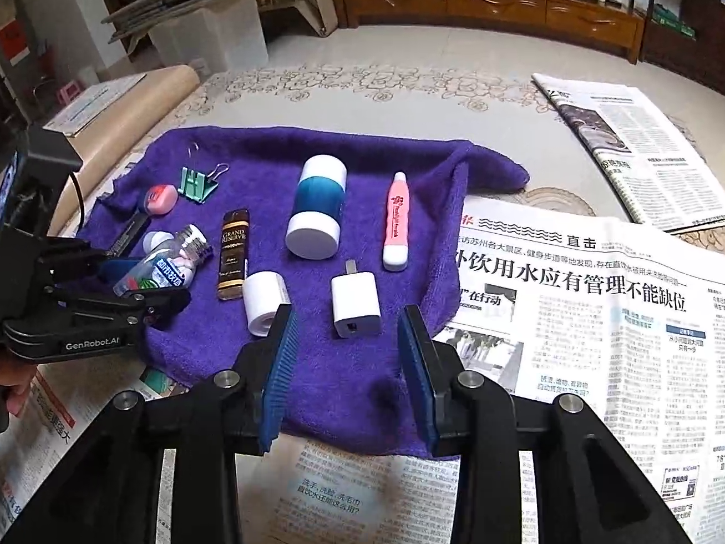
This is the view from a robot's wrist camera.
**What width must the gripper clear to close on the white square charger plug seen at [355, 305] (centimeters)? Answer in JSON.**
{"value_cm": 2.6}

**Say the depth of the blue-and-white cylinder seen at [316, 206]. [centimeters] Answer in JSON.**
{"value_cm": 22.8}

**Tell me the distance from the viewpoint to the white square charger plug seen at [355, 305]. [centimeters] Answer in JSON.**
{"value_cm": 18.4}

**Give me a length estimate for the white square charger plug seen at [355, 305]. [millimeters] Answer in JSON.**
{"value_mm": 46}

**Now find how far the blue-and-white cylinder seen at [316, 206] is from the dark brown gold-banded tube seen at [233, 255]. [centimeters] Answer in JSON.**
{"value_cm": 7.4}

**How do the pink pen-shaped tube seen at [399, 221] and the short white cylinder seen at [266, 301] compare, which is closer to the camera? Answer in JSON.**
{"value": "short white cylinder"}

